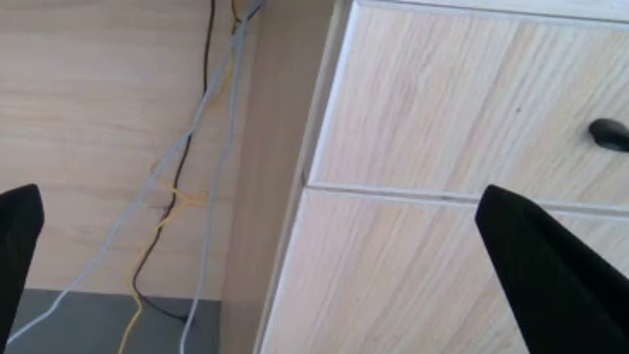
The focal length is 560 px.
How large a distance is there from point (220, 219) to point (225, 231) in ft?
0.12

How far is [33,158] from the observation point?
0.98 metres

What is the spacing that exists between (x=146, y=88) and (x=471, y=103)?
70.9 centimetres

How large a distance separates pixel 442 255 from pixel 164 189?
75.6 cm

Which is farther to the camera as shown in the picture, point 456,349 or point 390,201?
point 456,349

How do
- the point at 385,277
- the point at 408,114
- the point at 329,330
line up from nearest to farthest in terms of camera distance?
the point at 408,114 → the point at 385,277 → the point at 329,330

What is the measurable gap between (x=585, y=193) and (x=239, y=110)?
0.64 m

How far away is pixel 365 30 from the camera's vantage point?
0.854 ft

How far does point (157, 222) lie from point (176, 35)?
40.3 cm

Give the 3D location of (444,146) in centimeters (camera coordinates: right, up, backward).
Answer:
(6.6, 1.4, -31.6)

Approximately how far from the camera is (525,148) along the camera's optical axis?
1.052ft

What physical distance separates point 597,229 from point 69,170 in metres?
0.88

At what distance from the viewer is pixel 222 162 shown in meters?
1.00

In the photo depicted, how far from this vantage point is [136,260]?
1172 mm

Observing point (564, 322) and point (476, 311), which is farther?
point (476, 311)

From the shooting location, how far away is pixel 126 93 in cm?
91.3

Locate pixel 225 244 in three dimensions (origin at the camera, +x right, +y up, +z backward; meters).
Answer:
(-0.178, -0.141, -1.154)

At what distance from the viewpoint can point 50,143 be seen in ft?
3.17

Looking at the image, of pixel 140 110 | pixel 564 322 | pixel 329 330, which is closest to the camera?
pixel 564 322

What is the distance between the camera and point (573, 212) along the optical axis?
36.0 cm

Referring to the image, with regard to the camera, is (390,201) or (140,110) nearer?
(390,201)

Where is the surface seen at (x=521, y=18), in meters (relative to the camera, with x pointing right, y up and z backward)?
(0.084, 0.065, -0.262)

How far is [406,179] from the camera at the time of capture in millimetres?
332
